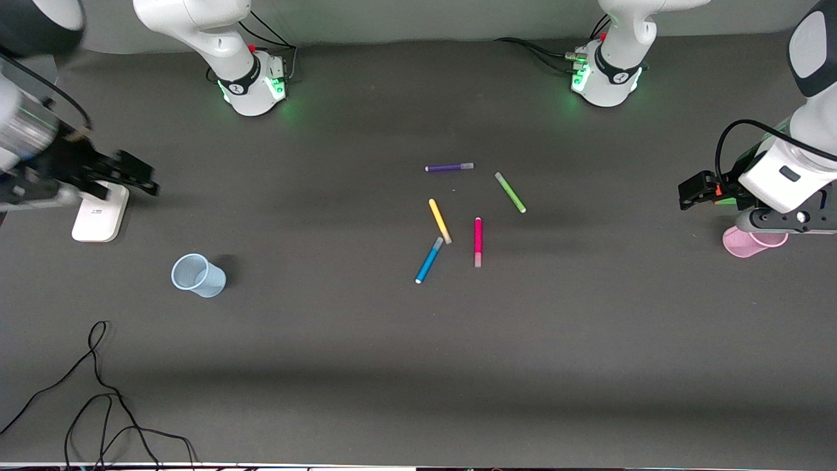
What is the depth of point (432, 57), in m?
1.303
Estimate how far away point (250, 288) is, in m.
1.077
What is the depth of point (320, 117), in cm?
125.8
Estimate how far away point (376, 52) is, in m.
1.323
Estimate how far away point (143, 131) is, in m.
1.266
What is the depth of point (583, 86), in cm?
121.4
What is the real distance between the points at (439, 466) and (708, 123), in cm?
115.0
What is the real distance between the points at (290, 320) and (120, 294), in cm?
45.3
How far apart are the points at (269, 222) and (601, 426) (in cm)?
94.8
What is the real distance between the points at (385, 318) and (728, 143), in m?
1.041
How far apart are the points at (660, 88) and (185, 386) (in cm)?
149.7
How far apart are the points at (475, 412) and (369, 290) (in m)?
0.378
